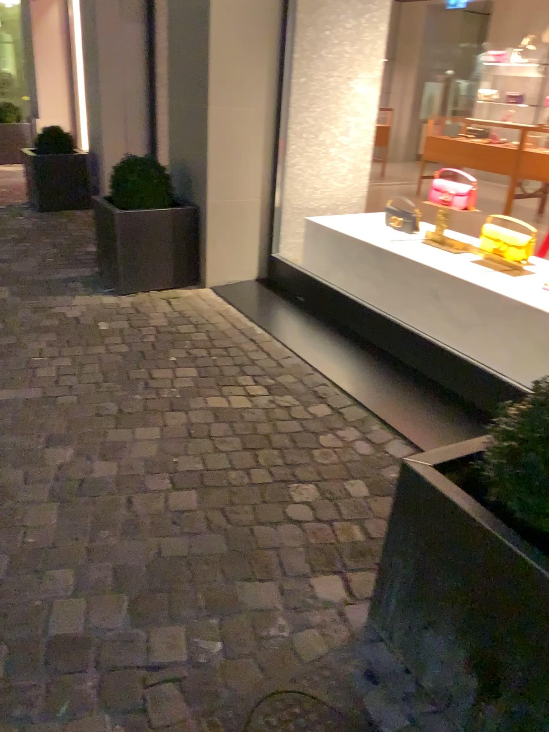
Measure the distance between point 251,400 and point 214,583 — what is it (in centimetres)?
107

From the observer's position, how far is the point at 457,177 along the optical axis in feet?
10.9

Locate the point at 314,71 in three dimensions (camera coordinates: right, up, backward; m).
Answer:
(0.25, 1.76, -3.73)

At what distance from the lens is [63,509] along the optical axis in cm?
187

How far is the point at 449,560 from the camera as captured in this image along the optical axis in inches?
50.7

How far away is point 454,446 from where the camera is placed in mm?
1474

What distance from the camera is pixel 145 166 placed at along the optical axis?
150 inches

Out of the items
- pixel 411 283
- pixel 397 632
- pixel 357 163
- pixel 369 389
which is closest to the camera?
pixel 397 632

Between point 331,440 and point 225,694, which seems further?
point 331,440

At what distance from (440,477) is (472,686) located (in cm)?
43

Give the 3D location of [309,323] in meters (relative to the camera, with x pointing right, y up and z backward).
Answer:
(0.20, 0.20, -3.46)

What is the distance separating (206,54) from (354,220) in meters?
1.30

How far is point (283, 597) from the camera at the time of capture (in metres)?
1.63

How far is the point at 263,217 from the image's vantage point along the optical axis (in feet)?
13.0

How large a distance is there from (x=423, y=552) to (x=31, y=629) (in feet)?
3.12

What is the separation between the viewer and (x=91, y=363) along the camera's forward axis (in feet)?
9.30

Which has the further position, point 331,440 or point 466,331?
point 466,331

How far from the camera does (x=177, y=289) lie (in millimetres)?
3928

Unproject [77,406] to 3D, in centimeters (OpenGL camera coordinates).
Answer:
(-79, -19, -245)

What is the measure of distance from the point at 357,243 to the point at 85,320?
1.57m

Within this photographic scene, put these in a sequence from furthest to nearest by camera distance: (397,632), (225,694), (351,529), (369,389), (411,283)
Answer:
(411,283) → (369,389) → (351,529) → (397,632) → (225,694)

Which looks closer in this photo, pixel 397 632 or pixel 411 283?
pixel 397 632

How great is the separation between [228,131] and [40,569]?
9.18 ft
